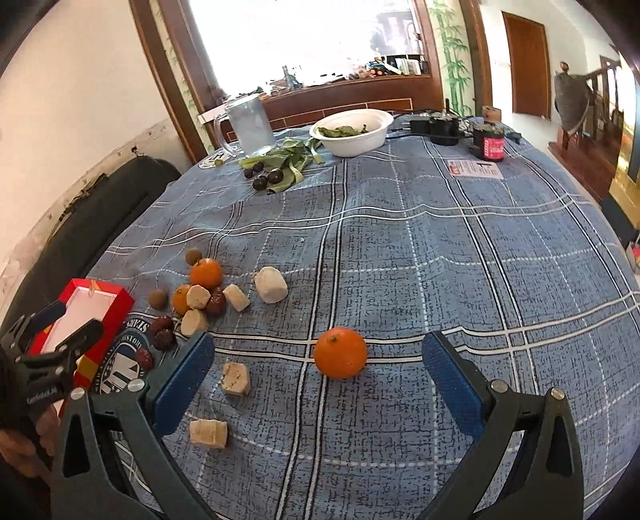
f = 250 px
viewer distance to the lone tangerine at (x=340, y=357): 137 mm
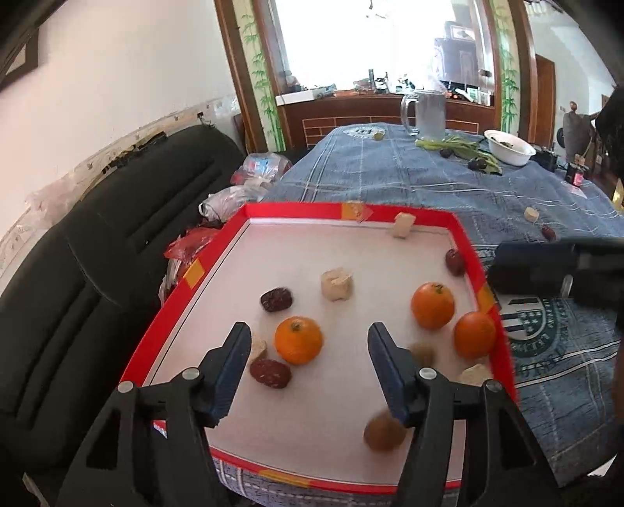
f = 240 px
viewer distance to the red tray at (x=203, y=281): 223 mm
